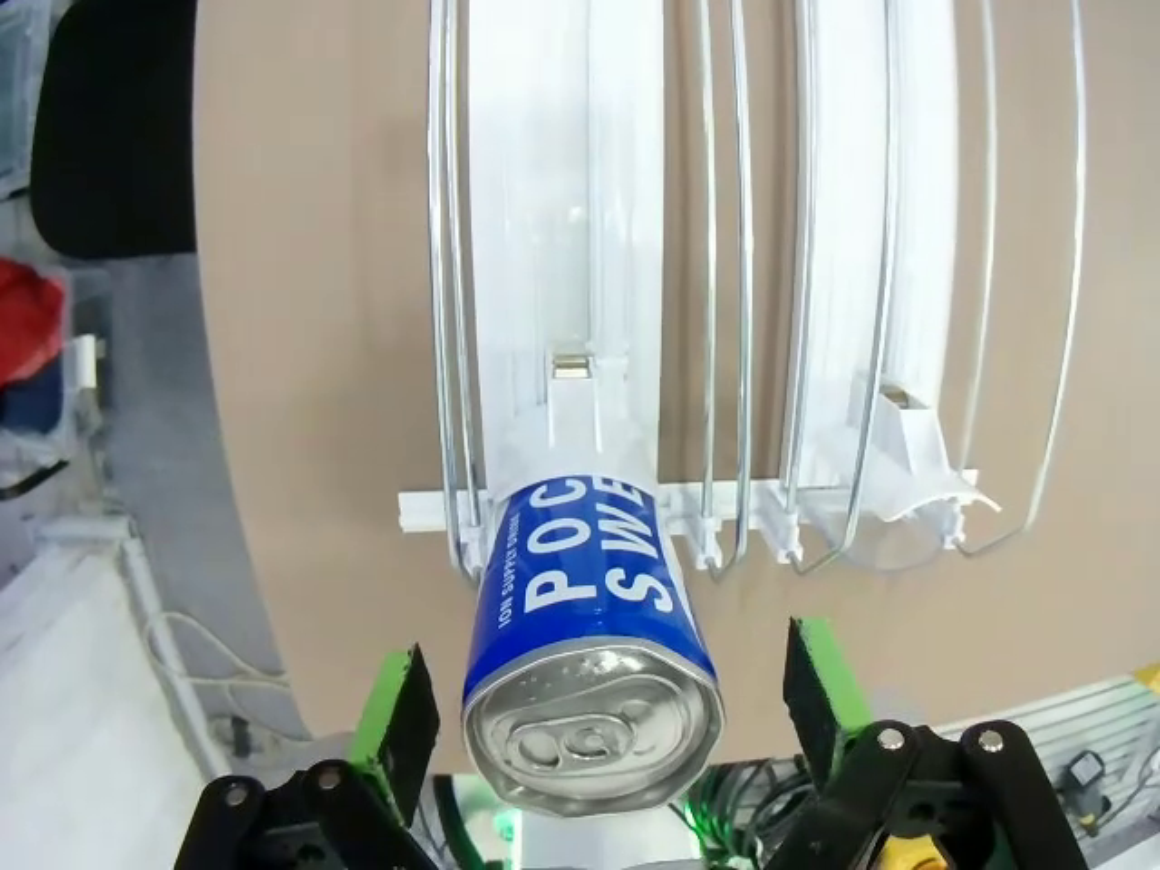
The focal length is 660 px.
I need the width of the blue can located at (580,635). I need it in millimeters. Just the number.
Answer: 45
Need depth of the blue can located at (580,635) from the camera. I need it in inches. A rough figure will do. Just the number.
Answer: 4
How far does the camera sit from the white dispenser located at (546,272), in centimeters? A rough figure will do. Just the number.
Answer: 22
